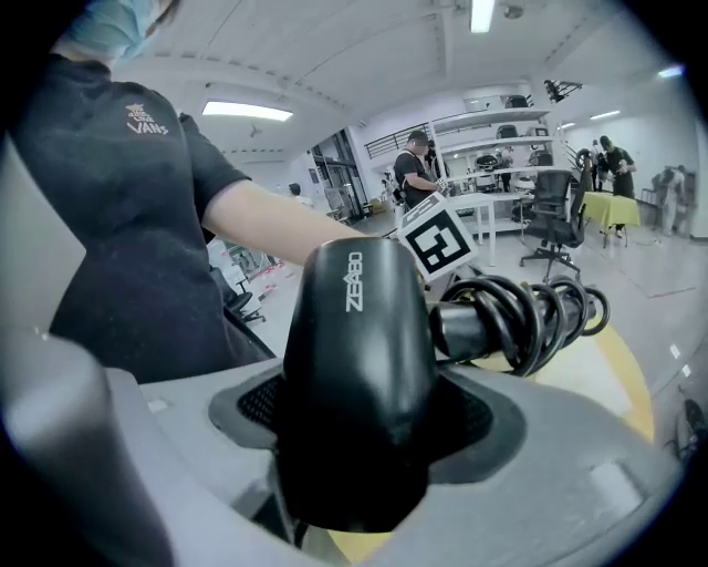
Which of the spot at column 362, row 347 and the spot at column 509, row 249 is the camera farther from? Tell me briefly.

The spot at column 509, row 249, it's more distant.

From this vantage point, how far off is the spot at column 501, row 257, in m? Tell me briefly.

Depth: 1.71m.

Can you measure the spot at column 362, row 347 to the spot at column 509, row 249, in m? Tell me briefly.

2.70m

